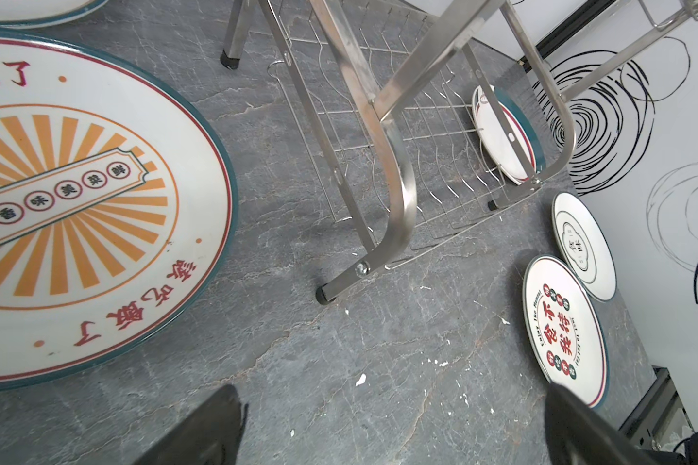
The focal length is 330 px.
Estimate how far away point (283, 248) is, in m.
0.279
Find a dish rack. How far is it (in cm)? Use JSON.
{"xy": [393, 130], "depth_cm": 18.3}
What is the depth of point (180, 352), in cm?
21.2
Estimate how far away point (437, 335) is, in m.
0.346
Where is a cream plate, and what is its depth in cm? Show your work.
Location: (85, 189)
Edge pixels: (83, 48), (83, 367)
Apparent size = 367 - 48 = 319 px
True size ~ 19.4 cm
Depth = focal length * true size / apparent size = 330 * 19.4 / 319 = 20.1 cm
